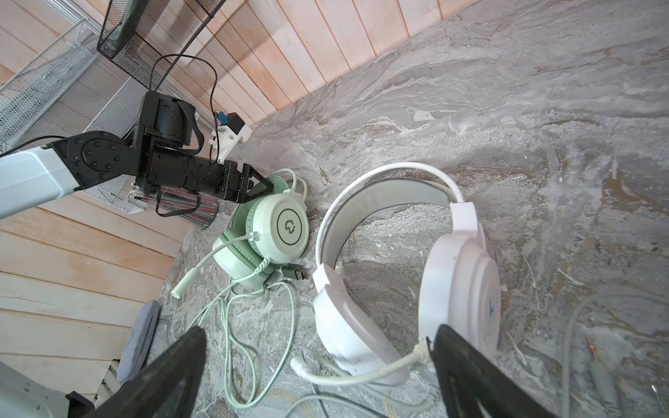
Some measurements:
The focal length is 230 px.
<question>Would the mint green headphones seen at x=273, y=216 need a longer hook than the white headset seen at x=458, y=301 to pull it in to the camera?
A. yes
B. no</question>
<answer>A. yes</answer>
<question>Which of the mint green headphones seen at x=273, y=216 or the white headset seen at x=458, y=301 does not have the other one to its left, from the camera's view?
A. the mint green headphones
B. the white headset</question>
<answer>A. the mint green headphones</answer>
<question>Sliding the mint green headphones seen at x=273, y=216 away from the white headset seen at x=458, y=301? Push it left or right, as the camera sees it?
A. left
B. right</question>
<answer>A. left</answer>
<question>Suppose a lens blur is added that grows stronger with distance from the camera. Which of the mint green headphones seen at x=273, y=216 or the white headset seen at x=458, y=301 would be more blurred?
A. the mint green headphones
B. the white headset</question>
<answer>A. the mint green headphones</answer>
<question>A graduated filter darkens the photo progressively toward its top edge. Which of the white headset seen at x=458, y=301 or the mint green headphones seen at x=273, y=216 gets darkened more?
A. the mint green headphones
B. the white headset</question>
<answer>A. the mint green headphones</answer>
